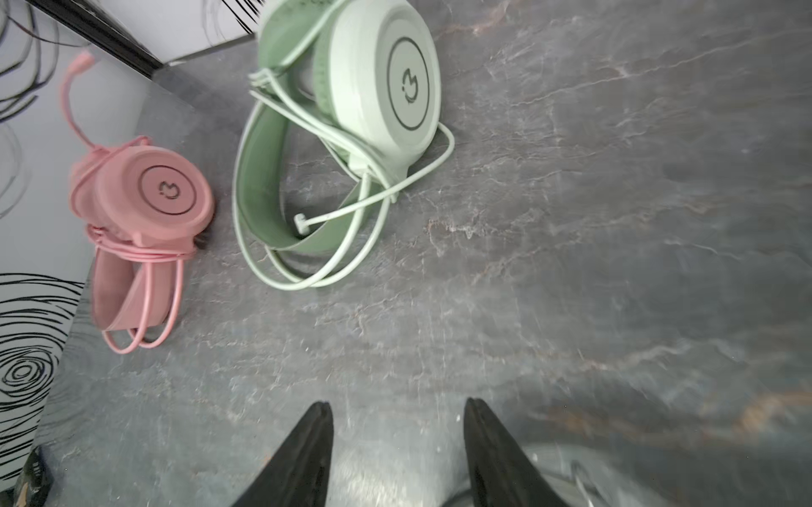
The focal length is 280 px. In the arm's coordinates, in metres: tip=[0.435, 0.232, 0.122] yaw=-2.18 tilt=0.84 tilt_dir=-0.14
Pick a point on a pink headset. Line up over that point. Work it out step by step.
Pink headset: pixel (142, 199)
Where the gripper would land: (468, 371)
Gap right in the picture ≈ -0.292 m
Gap up in the picture ≈ 0.145 m
Picture right, in the arm's axes = (cos(yaw), sin(yaw)) = (cos(-2.18), sin(-2.18)) = (-0.572, -0.820)
Picture up, in the arm's axes = (-sin(yaw), cos(yaw)) = (0.820, -0.572)
Move = gap right · picture right + gap up · picture up = -0.292 · (-0.572, -0.820) + 0.145 · (0.820, -0.572) = (0.286, 0.156) m
New position = tip + move = (0.435, 0.232) + (0.286, 0.156) = (0.721, 0.388) m
Length of the move = √(0.286² + 0.156²) = 0.326 m
Lined up before the move (within 0.02 m)? 0.326 ≥ 0.02, so no
